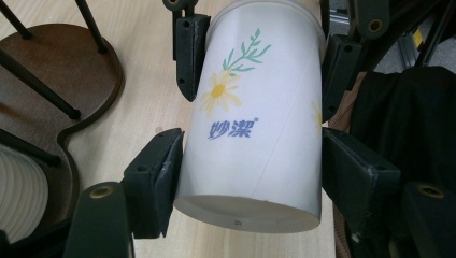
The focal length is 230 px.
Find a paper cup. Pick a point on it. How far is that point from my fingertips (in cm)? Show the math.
Where the fingertips would meet: at (248, 144), depth ≈ 11.4 cm
Paper cup: at (248, 190), depth ≈ 6.1 cm
Forward = object depth − fingertip depth = 6.1 − 11.4 = -5.3 cm
Right of the fingertips ≈ -0.4 cm
Down from the fingertips ≈ 0.9 cm
Distance = √(forward² + right² + down²) = √((-5.3)² + (-0.4)² + 0.9²) = 5.4 cm
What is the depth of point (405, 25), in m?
0.34
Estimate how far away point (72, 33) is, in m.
0.21
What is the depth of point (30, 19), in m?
0.22
